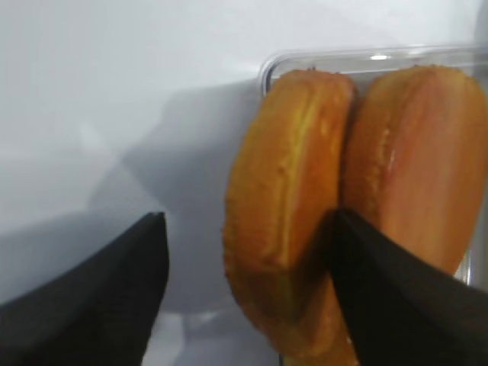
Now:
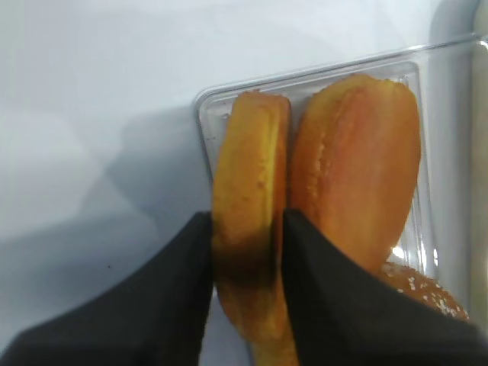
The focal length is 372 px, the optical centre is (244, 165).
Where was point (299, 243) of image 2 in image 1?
on the gripper
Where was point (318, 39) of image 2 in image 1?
[358, 17]
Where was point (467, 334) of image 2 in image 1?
on the gripper
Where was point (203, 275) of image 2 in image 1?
on the gripper
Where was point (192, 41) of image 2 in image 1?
[211, 13]
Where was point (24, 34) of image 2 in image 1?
out of view
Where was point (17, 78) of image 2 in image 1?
[3, 47]
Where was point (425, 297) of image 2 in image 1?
hidden
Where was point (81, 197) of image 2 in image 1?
[73, 192]
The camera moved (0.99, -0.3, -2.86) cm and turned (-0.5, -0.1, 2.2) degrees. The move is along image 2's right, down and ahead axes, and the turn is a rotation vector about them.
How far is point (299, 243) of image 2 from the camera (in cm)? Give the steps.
Same point in image 1: it moves with the camera, so can't triangulate
Estimated depth ≈ 9.7 cm
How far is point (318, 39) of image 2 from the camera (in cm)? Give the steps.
Same point in image 1: (358, 17)
Lens distortion: small
Corrected for the turn = (358, 17) rotated by (0.5, 0.1, -2.2) degrees = (353, 9)
Disparity in x = 353 - 318 = 35 px
Pixels from centre = 353 - 244 = 109 px
Depth = (focal length × move right - pixels from centre × move ahead) / disparity = (372 × 0.99 - 109 × (-2.86)) / 35 = (368.28 - (-311.74)) / 35 = 680.02 / 35 = 19.4 cm
